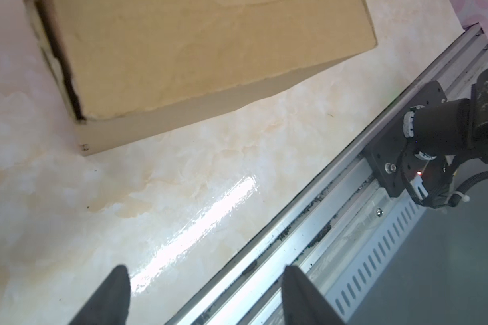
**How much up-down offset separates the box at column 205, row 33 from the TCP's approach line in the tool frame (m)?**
0.072 m up

